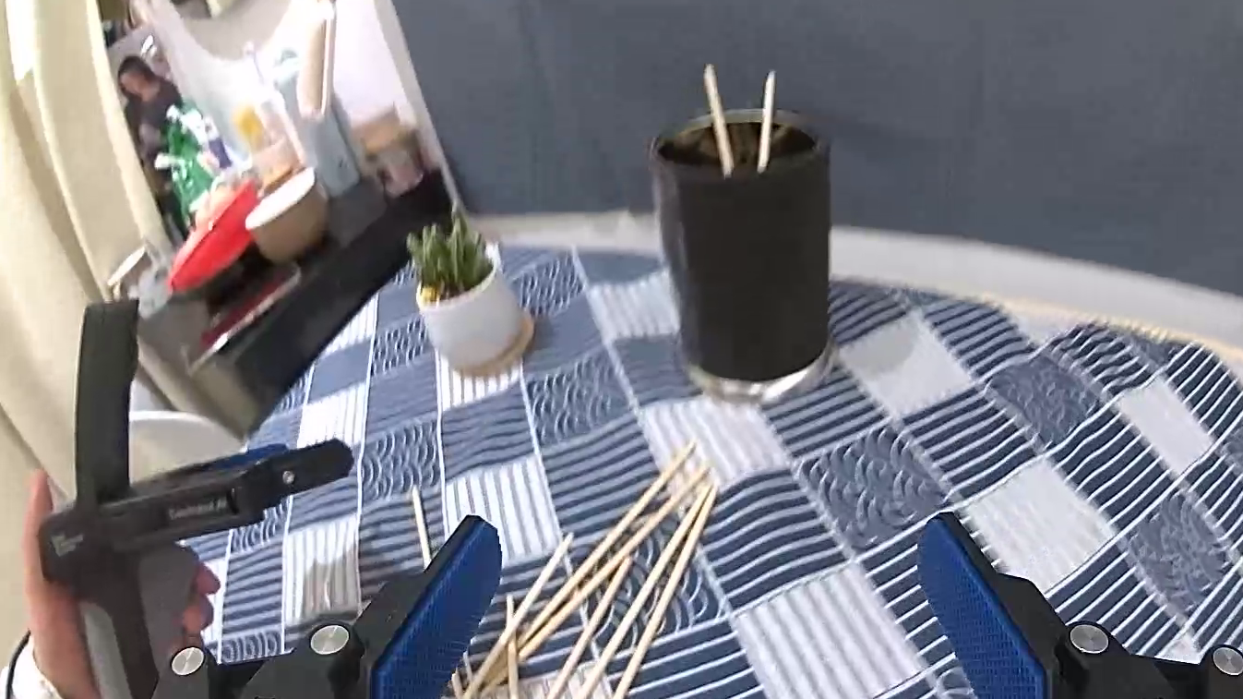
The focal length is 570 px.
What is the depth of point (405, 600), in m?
0.08
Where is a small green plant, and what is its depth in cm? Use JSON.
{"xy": [449, 259], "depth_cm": 39.0}
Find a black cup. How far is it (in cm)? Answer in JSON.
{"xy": [746, 243], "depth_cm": 30.3}
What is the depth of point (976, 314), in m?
0.41
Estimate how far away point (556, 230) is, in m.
0.63
